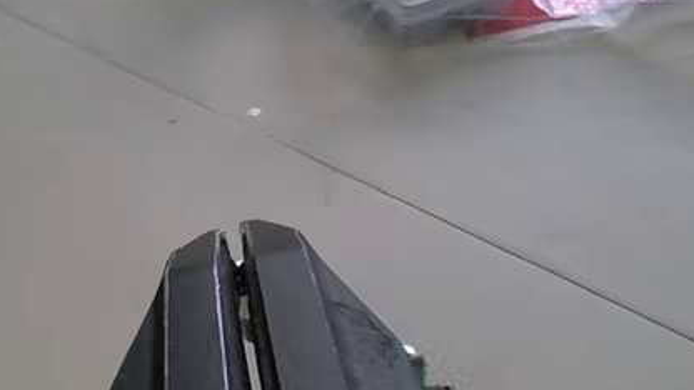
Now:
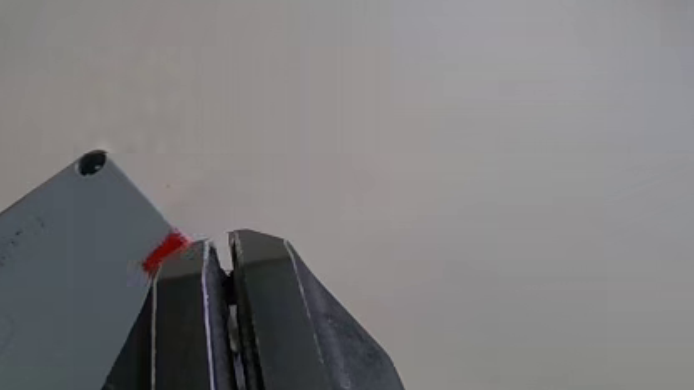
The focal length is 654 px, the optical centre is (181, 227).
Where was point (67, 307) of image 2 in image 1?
out of view
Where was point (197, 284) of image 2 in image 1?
on the gripper
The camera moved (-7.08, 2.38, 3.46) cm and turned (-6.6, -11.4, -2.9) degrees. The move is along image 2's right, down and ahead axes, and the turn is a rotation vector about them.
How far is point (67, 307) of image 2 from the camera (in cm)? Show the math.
In image 1: out of view, so can't triangulate
Depth by eye ≈ 12.9 cm
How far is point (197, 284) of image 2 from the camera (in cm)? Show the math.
In image 1: it moves with the camera, so can't triangulate
Depth by eye ≈ 9.3 cm
